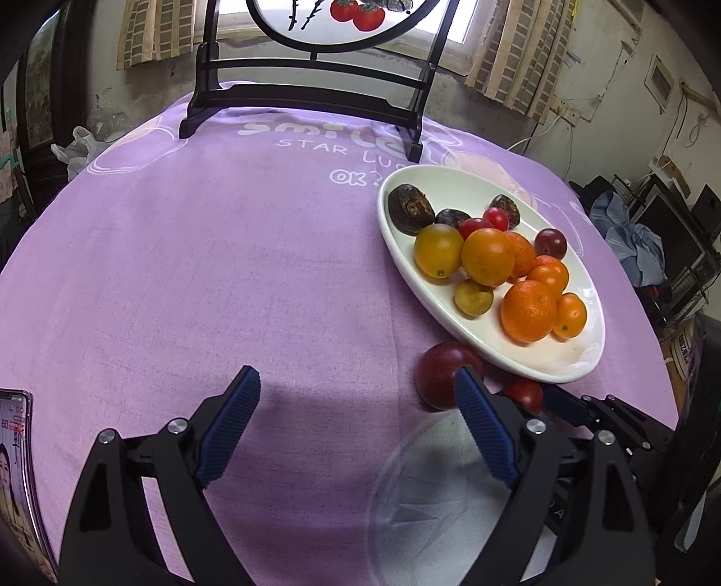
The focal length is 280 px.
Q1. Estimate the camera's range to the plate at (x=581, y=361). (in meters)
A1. 0.166m

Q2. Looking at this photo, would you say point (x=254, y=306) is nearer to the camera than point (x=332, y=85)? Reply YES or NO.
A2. YES

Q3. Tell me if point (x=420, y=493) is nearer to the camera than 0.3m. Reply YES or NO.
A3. YES

